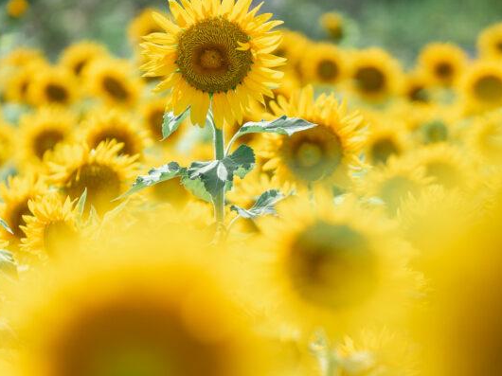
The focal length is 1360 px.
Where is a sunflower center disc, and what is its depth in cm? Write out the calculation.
Pixel: (213, 56)
Edge pixels: (208, 19), (219, 92)
Apparent size = √((219 - 208)² + (92 - 19)²) = 74 px
True size ≈ 9.0 cm
Distance = focal length × true size / apparent size = 1360 × 9.0 / 74 = 165.4 cm
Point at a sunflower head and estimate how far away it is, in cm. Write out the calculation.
Pixel: (214, 54)
Edge pixels: (174, 1), (250, 105)
Apparent size = √((250 - 174)² + (105 - 1)²) = 129 px
True size ≈ 15.8 cm
Distance = focal length × true size / apparent size = 1360 × 15.8 / 129 = 166.6 cm
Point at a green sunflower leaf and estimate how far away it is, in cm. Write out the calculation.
Pixel: (276, 127)
Edge pixels: (235, 134), (315, 124)
Apparent size = √((315 - 235)² + (134 - 124)²) = 81 px
True size ≈ 9.6 cm
Distance = focal length × true size / apparent size = 1360 × 9.6 / 81 = 161.2 cm
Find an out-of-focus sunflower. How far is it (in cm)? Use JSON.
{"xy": [136, 370], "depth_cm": 100.6}
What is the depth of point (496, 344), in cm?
94.6
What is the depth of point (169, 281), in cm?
102.4
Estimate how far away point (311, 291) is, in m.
1.287
